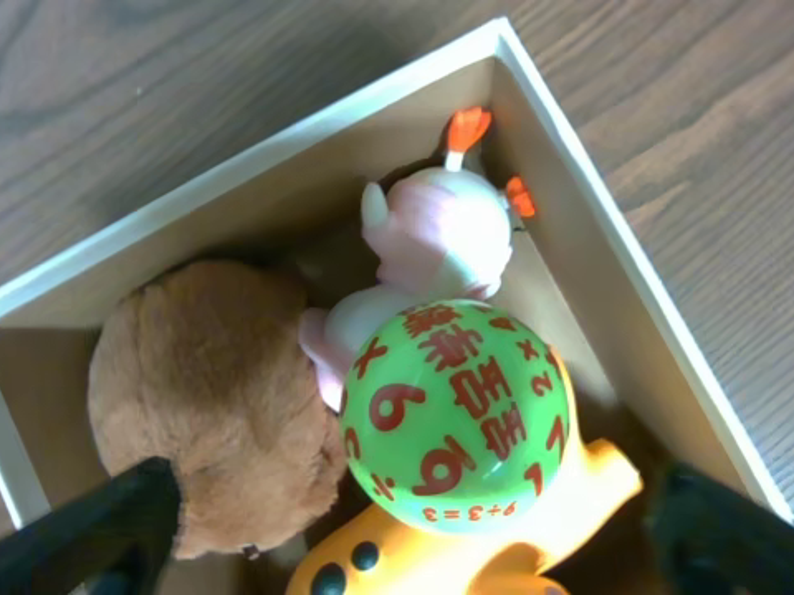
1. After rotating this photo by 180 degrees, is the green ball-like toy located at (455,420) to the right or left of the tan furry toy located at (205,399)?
left
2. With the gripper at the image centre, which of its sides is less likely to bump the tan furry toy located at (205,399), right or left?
right
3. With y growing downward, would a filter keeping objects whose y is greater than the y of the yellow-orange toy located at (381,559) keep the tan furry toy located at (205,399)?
no
